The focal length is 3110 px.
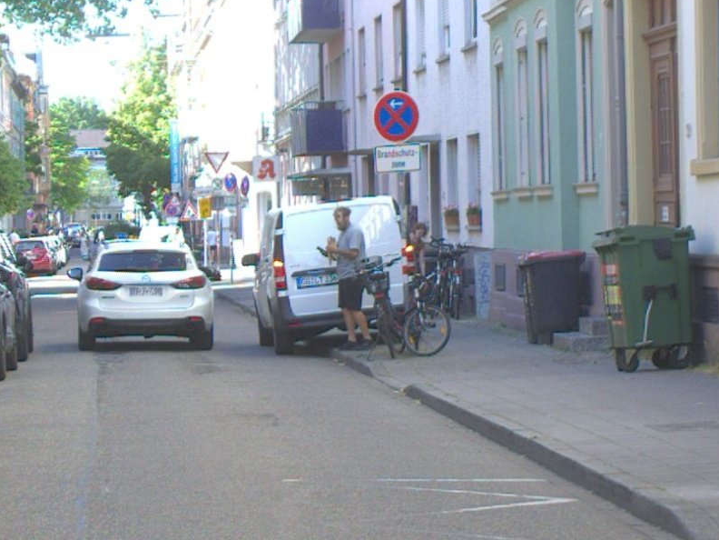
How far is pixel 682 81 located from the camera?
33.1m

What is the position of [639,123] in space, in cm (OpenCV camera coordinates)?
(315, -165, 3539)

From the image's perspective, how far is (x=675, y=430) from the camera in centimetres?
2213

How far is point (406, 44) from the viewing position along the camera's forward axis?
6397 centimetres

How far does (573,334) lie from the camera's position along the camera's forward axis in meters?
35.9

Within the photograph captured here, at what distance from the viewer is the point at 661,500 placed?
56.2 ft

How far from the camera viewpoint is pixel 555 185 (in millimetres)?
41071

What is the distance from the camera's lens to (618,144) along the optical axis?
37150mm

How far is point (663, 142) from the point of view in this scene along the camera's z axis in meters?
33.2

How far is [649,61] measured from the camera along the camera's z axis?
33446 millimetres

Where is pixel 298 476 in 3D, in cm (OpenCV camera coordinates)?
(-39, 131, 1995)

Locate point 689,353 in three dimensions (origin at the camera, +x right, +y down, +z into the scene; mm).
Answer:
(3094, 771, 29494)
